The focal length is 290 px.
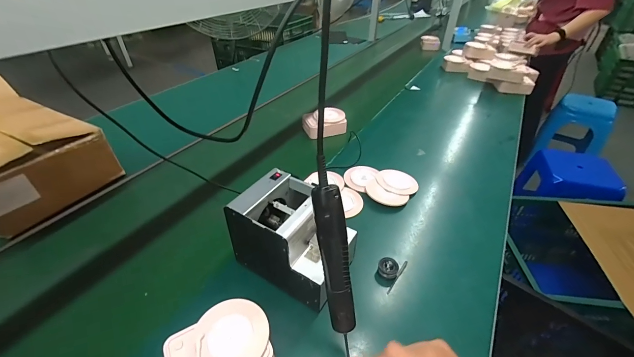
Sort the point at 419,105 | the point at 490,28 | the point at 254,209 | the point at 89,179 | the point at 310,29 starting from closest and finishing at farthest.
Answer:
the point at 254,209 < the point at 89,179 < the point at 419,105 < the point at 490,28 < the point at 310,29

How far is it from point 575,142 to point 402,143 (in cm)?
136.9

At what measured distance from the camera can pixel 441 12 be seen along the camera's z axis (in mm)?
2045

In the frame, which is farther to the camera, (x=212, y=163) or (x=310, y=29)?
(x=310, y=29)

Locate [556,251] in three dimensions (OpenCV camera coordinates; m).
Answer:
(0.960, 0.292, 1.158)

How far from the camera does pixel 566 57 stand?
1.389m

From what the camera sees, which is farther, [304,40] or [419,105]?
[304,40]

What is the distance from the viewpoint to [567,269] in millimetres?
1144

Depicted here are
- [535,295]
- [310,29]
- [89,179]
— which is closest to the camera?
[89,179]

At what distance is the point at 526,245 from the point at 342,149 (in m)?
1.011

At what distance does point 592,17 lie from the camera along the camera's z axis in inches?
48.83

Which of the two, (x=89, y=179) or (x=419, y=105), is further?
(x=419, y=105)

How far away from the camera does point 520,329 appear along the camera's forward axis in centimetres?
92.3

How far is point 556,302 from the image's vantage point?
81.0 centimetres

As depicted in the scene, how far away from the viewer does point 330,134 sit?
34.24 inches

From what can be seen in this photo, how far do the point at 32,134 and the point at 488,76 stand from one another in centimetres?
142.1

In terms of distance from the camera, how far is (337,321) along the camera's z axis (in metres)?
0.385

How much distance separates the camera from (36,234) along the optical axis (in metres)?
0.608

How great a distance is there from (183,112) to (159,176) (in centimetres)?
40.6

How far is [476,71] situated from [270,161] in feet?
3.114

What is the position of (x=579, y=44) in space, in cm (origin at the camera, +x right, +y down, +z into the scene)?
(120.8, -61.8, 132.9)

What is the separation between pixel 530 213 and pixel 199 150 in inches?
50.74

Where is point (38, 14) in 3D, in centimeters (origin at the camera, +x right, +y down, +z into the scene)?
(-79.6, -46.7, 82.6)
